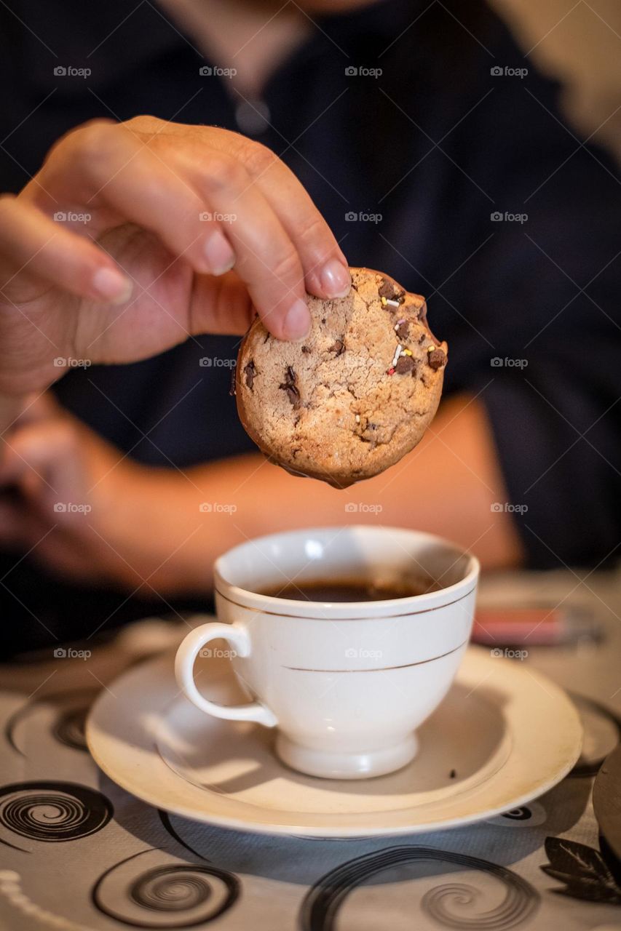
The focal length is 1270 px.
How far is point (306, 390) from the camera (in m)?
0.41
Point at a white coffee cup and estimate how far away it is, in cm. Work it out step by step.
Pixel: (338, 646)
Opposite edges: (181, 685), (472, 610)
Size in pixels = √((472 - 181)² + (685 - 610)²) = 301 px
Physical size ≈ 9.1 cm
Depth = focal length · physical size / size in pixels = 1270 · 9.1 / 301 = 38.4 cm
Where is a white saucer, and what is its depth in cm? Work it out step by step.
Pixel: (269, 796)
Opposite edges: (94, 755), (579, 751)
Size in pixels = √((579 - 94)² + (755 - 751)²) = 485 px
Physical size ≈ 14.9 cm
Depth = focal length · physical size / size in pixels = 1270 · 14.9 / 485 = 39.0 cm
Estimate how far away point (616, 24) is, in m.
0.59
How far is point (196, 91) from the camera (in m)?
0.59
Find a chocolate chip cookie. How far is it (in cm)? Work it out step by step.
Pixel: (343, 384)
Opposite edges: (259, 447), (425, 320)
Size in pixels = √((425 - 259)² + (447 - 320)²) = 209 px
Physical size ≈ 6.7 cm
Depth = focal length · physical size / size in pixels = 1270 · 6.7 / 209 = 40.7 cm
